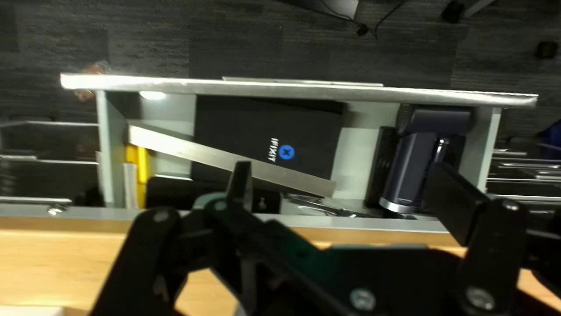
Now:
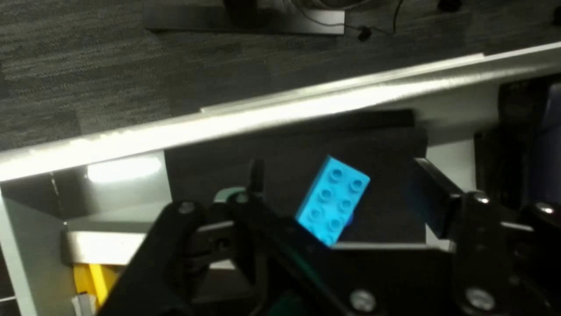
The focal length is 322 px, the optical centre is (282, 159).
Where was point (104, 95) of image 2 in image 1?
[134, 23]
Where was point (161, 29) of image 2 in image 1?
out of view
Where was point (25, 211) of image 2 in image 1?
[113, 110]
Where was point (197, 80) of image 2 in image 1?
[218, 29]
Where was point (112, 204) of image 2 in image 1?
[156, 116]
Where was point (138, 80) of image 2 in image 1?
[166, 16]
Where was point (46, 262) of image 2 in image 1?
[116, 140]
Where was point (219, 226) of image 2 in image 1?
on the gripper
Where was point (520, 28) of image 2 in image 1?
[504, 52]
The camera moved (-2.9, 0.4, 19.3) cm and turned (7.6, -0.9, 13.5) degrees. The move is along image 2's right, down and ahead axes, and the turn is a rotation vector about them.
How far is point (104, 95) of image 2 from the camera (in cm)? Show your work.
Match in image 1: (134, 23)
Lens distortion: small
Without the rotation = (134, 23) rotated by (-7.6, 0.9, -13.5) degrees = (124, 107)
Parallax in x = 124 − 104 = 20 px
Pixels from centre = 124 − 282 = -158 px
Depth = (focal length × move right − pixels from centre × move ahead) / parallax = (322 × (-2.9) − (-158) × 19.3) / 20 = (-933.8 − (-3049.4)) / 20 = 2115.6 / 20 = 105.8 cm
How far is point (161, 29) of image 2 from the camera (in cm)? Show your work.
Match in image 1: out of view, so can't triangulate
Depth by eye ≈ 103.7 cm
